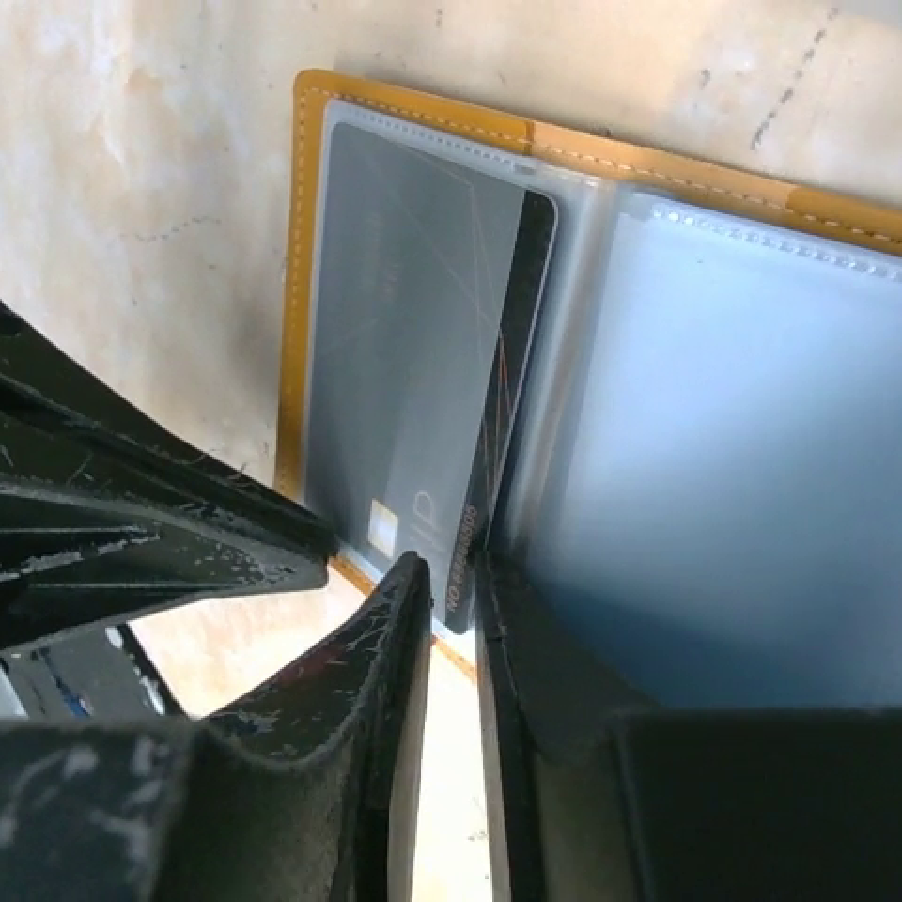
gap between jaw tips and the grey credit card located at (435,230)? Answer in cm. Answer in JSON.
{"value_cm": 6.1}
